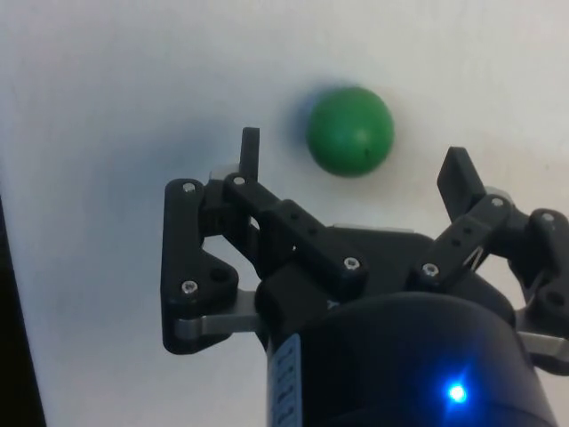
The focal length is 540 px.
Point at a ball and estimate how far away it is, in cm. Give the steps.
Pixel: (349, 130)
Edge pixels: (349, 86), (349, 176)
Span in pixels = 176 - 86 = 90 px
Actual span ≈ 4.3 cm
Distance from the camera = focal length · actual span / span in pixels = 540 · 4.3 / 90 = 25.8 cm
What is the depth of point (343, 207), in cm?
32.1
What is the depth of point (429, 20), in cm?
25.9
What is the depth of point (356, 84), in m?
0.277
